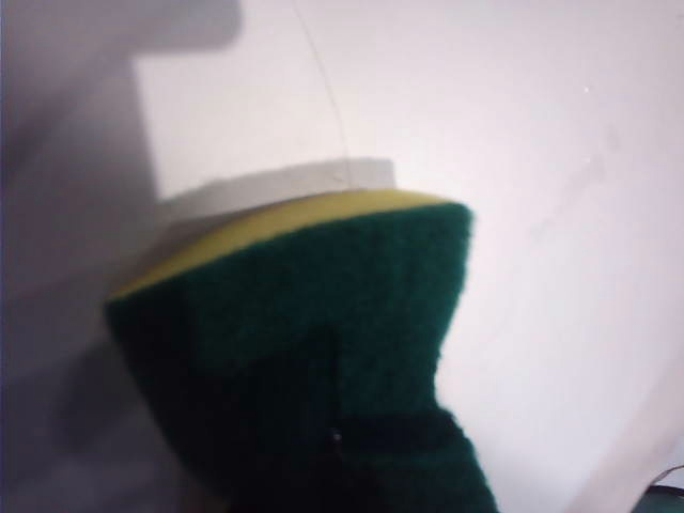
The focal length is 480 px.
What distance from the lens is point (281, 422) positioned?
8.8 cm

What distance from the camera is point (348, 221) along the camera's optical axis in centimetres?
9.4

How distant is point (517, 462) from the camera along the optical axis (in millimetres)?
150

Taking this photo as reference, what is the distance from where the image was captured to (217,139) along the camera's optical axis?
3.76 inches

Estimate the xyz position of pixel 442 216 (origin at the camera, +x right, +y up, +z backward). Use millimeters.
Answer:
(21, 9, -108)

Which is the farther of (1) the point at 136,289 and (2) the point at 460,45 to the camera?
(2) the point at 460,45

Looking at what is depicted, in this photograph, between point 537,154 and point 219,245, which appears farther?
point 537,154

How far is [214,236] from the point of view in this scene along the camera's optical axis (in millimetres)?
93

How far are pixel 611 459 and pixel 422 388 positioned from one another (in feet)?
0.38

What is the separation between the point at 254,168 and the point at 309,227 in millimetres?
20

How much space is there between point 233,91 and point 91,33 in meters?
0.03

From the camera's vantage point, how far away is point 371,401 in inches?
3.87

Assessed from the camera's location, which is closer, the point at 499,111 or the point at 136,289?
the point at 136,289

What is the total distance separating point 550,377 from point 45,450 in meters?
0.14

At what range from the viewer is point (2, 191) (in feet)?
0.26

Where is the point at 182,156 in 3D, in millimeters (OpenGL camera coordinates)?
(-32, 19, -92)

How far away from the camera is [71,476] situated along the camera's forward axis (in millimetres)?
86

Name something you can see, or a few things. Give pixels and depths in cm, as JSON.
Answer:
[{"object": "sponge", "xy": [310, 352], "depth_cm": 9.2}, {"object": "worktop", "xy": [556, 128], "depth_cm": 14.8}]
